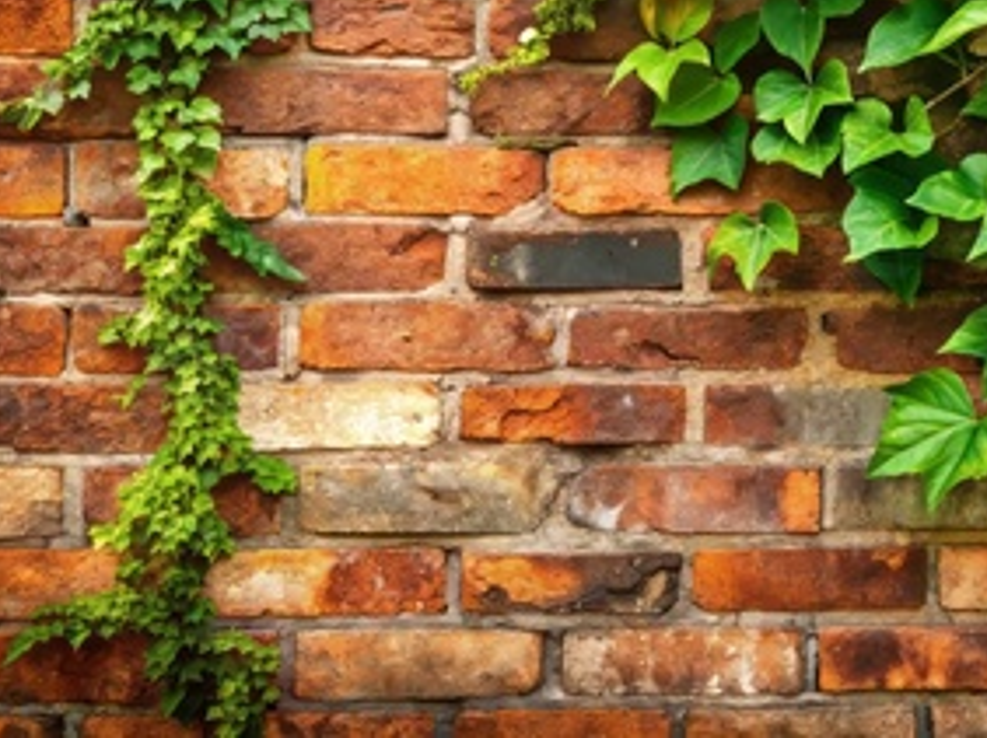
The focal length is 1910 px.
Operator: Actual length of the orange brick at x=418, y=180, please. Report lengths in m.
Robot: 0.21 meters
